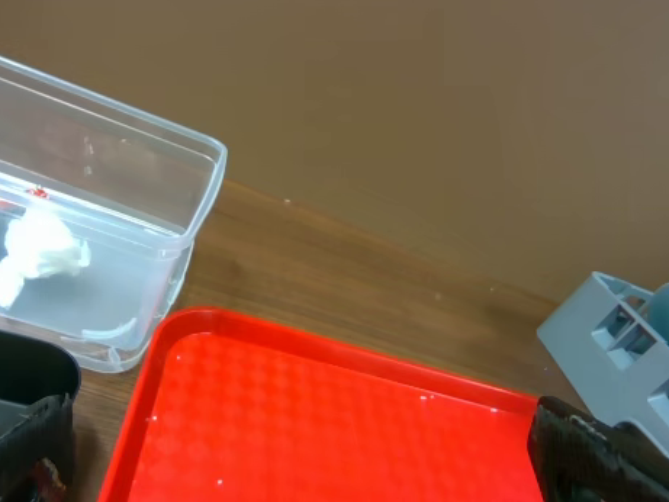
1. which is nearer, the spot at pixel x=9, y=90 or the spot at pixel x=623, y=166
the spot at pixel x=9, y=90
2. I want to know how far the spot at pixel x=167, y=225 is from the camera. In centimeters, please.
43.4 centimeters
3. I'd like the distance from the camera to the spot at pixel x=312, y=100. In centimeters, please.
57.0 centimeters
